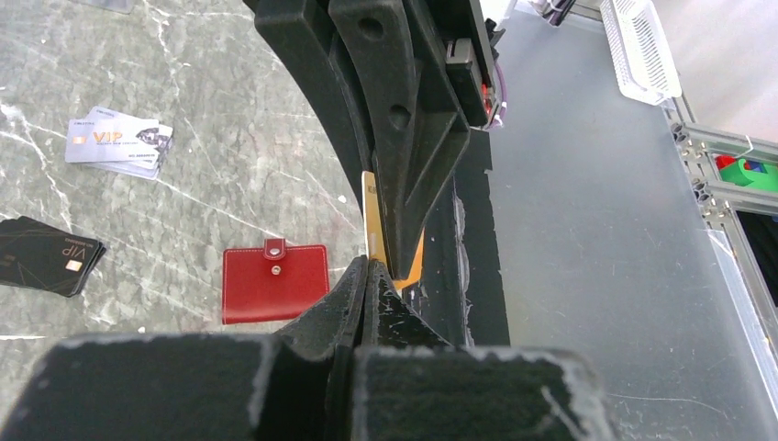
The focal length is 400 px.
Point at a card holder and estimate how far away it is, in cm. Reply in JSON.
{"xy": [276, 275], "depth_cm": 40.5}
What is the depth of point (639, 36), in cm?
74.9
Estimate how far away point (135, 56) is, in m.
0.484
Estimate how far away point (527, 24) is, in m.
0.727
